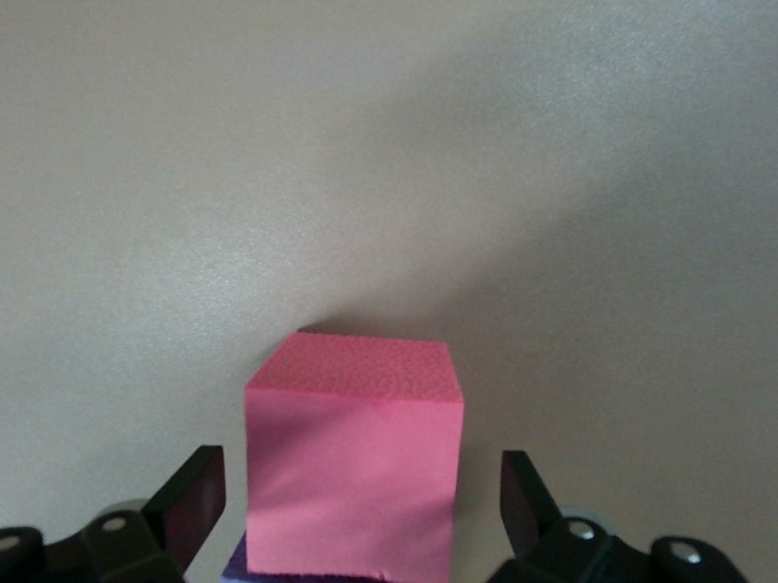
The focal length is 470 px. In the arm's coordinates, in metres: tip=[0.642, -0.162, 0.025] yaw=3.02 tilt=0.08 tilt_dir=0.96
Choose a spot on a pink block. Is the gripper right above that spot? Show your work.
Pink block: pixel (355, 467)
Where the gripper would land: (363, 474)
Error right in the image ≈ 0.002 m
Error up in the image ≈ 0.020 m
Image right, in the arm's axes = (cos(yaw), sin(yaw)) = (cos(3.02), sin(3.02)) = (-0.993, 0.121)
Image up, in the arm's axes = (-sin(yaw), cos(yaw)) = (-0.121, -0.993)
Move = error right × image right + error up × image up = 0.002 × (-0.993, 0.121) + 0.020 × (-0.121, -0.993) = (-0.004, -0.020) m
Target = tip + move = (0.642, -0.162) + (-0.004, -0.020) = (0.638, -0.182) m
Length of the move = √((-0.004)² + (-0.020)²) = 0.02040 m
Lined up (within 0.02 m)? 0.02040 ≥ 0.02, so no
